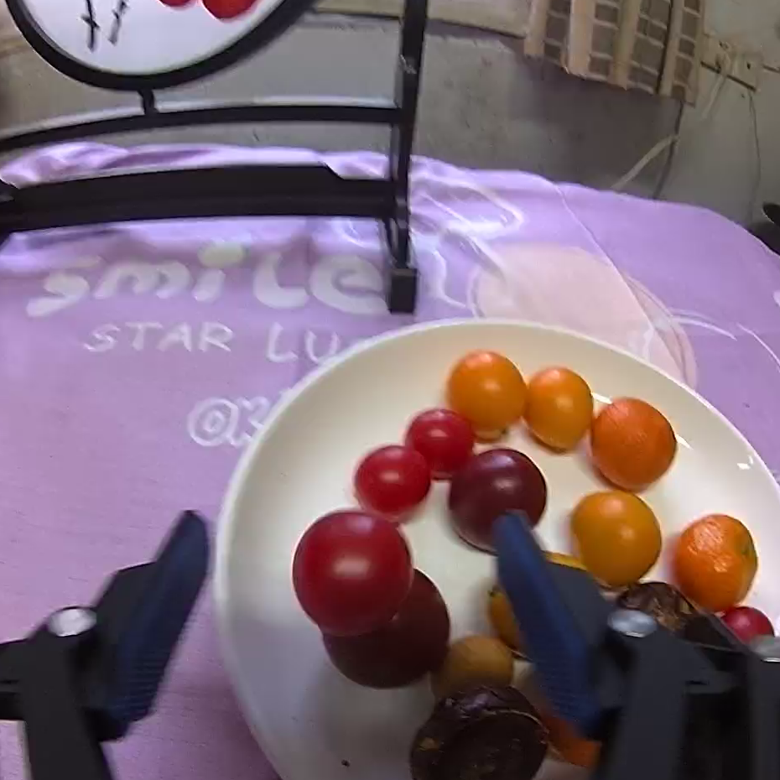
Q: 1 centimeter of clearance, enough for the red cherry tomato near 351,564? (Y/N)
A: N
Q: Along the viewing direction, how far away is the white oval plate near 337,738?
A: 13.6 centimeters
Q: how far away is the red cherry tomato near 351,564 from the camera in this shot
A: 12.2 centimeters
